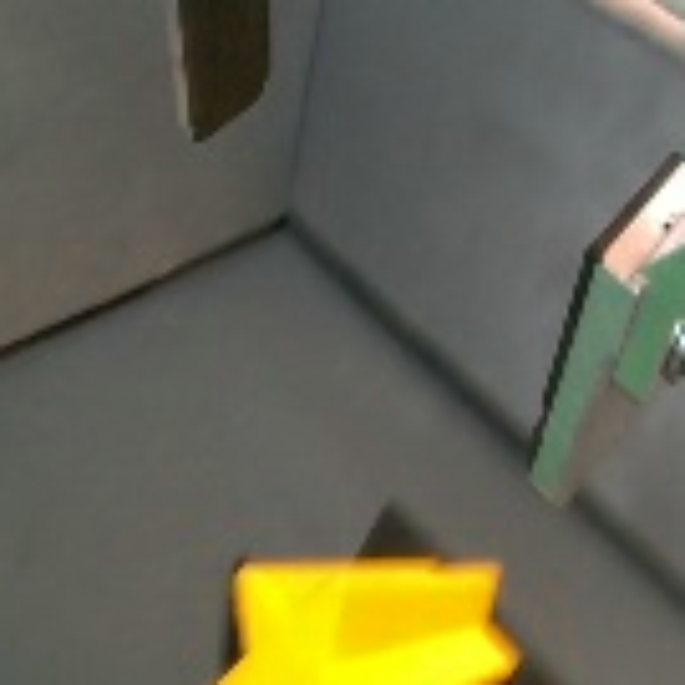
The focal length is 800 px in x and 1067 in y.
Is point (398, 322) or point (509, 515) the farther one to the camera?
point (398, 322)

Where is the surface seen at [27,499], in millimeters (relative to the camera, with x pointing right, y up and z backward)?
(-157, -59, -389)

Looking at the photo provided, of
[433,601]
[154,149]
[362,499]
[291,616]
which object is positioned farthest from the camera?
[154,149]

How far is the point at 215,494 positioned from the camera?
16.29 inches

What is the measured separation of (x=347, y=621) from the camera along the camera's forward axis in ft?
0.735

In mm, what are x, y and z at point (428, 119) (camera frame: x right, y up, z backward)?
(58, 113, -549)

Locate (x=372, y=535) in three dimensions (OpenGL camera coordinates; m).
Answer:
(0.015, -0.070, -0.381)

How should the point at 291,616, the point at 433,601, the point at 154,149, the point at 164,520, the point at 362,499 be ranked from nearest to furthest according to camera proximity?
1. the point at 291,616
2. the point at 433,601
3. the point at 164,520
4. the point at 362,499
5. the point at 154,149

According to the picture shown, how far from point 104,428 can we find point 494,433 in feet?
0.755

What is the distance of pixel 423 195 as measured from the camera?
537mm

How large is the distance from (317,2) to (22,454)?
0.338 meters

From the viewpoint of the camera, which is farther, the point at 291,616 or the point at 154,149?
the point at 154,149

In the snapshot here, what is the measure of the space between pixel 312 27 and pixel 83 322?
0.799 ft

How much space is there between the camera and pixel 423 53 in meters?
0.562

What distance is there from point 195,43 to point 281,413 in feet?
1.052

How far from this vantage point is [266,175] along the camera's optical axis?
56.4cm

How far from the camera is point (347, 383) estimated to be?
19.23 inches

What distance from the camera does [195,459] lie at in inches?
16.84

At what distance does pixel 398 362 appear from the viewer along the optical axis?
51.1 cm

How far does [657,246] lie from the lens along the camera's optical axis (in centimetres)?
10.7

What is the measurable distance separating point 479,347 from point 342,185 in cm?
13.7

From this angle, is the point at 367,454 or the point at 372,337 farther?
the point at 372,337

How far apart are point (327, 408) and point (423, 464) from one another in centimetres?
6.2
